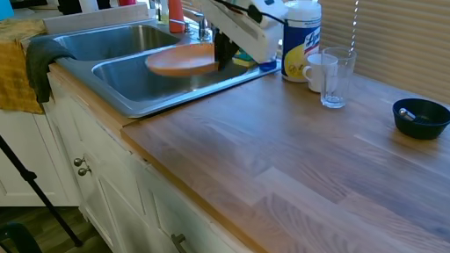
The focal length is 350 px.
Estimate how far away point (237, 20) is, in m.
0.618
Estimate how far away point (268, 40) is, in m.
0.582
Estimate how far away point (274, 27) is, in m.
0.572
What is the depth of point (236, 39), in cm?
63.6
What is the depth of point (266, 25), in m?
0.560
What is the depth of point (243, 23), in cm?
61.1
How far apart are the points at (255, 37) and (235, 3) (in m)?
0.067
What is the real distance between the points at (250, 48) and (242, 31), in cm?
3.4
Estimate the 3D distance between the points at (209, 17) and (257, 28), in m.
0.129
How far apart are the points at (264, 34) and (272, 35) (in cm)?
1.4
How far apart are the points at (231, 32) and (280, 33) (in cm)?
9.9
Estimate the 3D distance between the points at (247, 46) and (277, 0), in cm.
9.6
